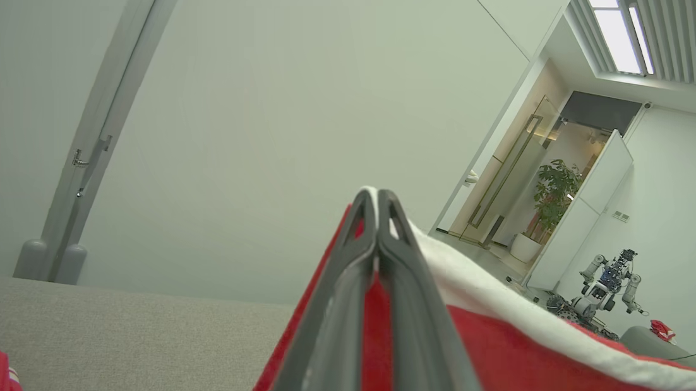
direct distance the point at (x=529, y=136)–the point at (x=564, y=162) (m):
0.66
depth reading for the point at (x=218, y=344) (m):
0.43
line length the point at (x=218, y=344) to the point at (x=263, y=111) (m):
0.47
the point at (x=636, y=110)/the point at (x=263, y=111) farther from lens:
point at (x=636, y=110)
